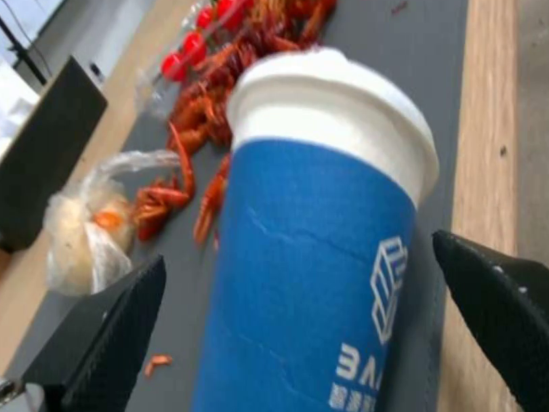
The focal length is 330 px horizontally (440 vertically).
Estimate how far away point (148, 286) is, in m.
0.107
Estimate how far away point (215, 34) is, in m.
0.350
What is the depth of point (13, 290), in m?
0.422
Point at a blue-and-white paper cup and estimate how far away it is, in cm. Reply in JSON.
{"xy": [334, 162], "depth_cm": 10.1}
